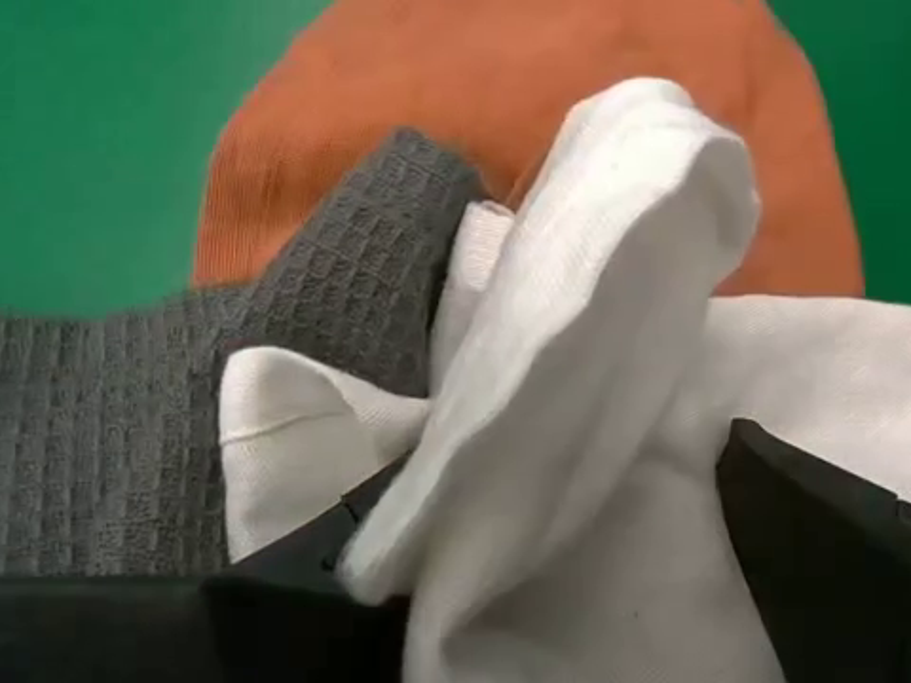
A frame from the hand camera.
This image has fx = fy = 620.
- pointing at the dark grey towel at <95, 437>: required horizontal and vertical move
Use inches. Use a full sentence.
- Lining the jaws up with the dark grey towel at <95, 437> requires a translation of 3.4 inches left and 0.2 inches up.
